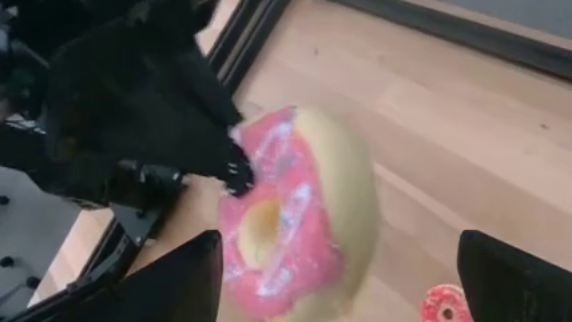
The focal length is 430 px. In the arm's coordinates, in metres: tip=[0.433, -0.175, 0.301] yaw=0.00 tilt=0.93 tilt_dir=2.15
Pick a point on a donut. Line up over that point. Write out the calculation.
Donut: at (290, 235)
Going straight down, the gripper lands at: (548, 320)
Offset right in the picture ≈ -0.026 m
Offset up in the picture ≈ 0.010 m
Picture right, in the arm's axes = (cos(yaw), sin(yaw)) = (cos(0.00), sin(0.00)) = (1.000, 0.000)
Picture up, in the arm's axes = (-sin(yaw), cos(yaw)) = (0.000, 1.000)
Move = offset right × picture right + offset up × picture up = -0.026 × (1.000, 0.000) + 0.010 × (0.000, 1.000) = (-0.026, 0.010) m
Target = tip + move = (0.433, -0.175) + (-0.026, 0.010) = (0.407, -0.165) m
Length of the move = √((-0.026)² + 0.010²) = 0.028 m
Lined up to begin with (within 0.02 m)? 0.028 ≥ 0.02, so no
